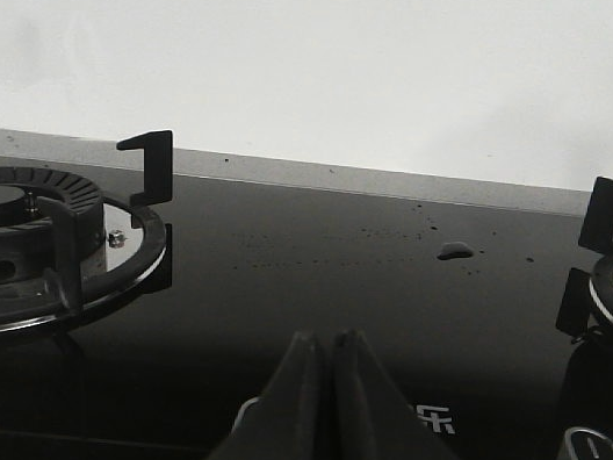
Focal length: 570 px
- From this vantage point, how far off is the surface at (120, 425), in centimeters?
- About 22.8 cm.
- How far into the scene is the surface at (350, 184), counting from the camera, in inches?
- About 20.6 in.
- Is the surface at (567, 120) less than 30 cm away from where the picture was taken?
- No.
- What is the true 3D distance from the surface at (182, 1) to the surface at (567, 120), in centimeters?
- About 37.4 cm.
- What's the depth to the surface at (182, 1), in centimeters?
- About 51.5 cm.
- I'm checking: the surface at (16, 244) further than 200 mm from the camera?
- Yes.
